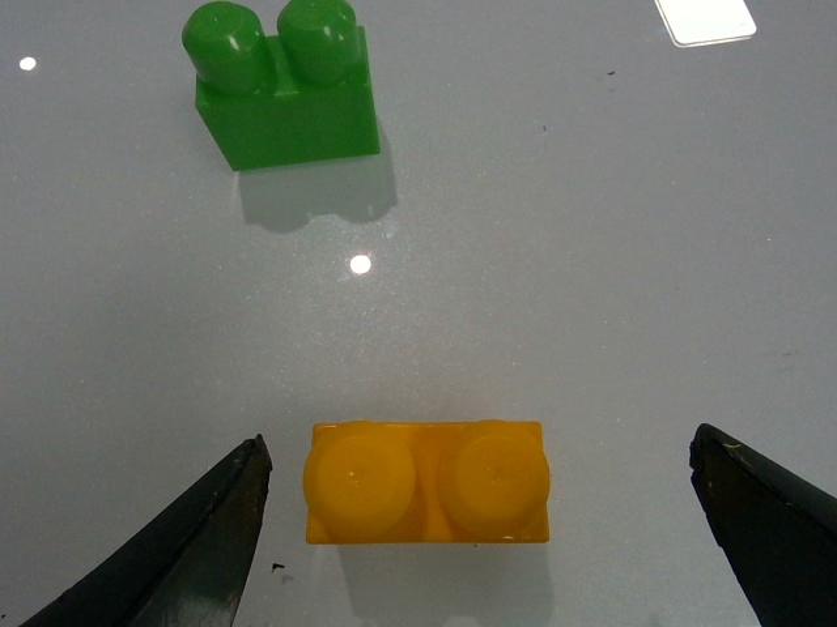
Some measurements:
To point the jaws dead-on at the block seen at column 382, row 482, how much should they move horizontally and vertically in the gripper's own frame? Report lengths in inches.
0.7 in to the left, then 0.8 in down.
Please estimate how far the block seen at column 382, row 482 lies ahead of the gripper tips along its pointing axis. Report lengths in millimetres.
6 mm.
